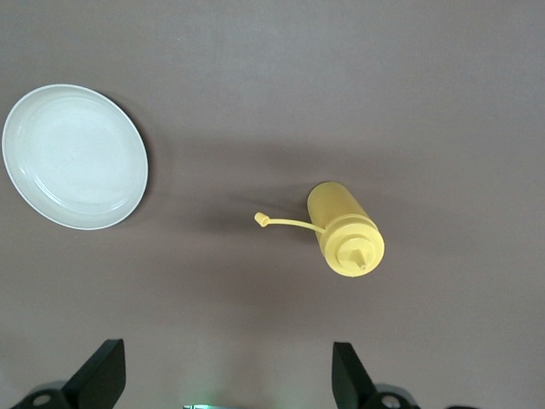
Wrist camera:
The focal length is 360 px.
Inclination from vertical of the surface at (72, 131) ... 89°
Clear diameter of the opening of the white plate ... 19 centimetres
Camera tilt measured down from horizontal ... 72°
